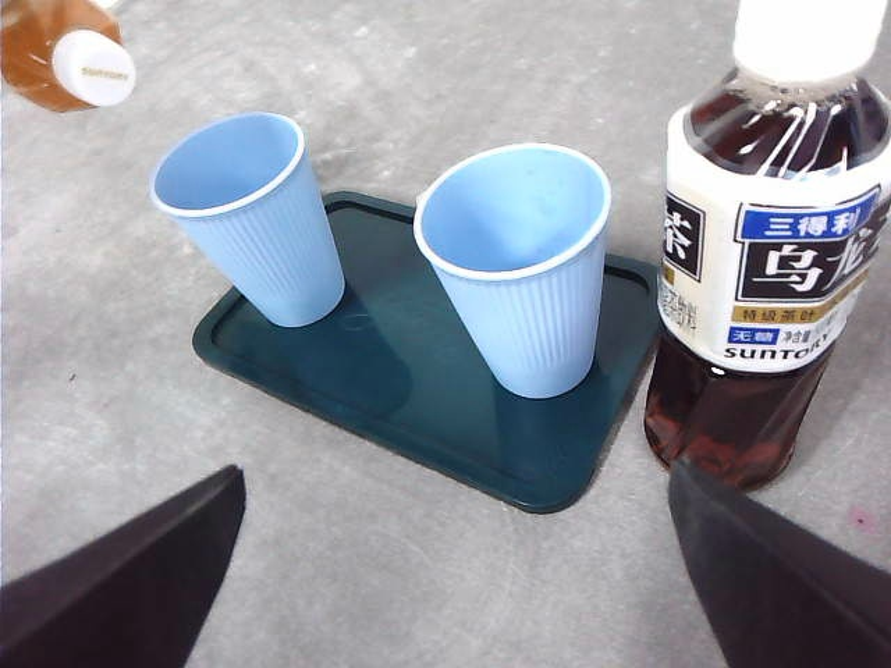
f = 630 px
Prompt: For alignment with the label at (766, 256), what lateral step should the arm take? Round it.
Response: right by 8 centimeters

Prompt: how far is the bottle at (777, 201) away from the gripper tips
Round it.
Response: 11 centimeters

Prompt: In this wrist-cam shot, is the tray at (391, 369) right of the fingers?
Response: nope

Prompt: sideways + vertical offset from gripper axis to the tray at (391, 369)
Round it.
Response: left by 4 centimeters, down by 8 centimeters

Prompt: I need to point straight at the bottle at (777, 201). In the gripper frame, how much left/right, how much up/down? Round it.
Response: right by 8 centimeters, up by 5 centimeters

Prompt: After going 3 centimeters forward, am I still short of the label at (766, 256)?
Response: yep

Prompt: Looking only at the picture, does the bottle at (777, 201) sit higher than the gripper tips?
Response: yep

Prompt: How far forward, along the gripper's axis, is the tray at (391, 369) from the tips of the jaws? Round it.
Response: 22 centimeters

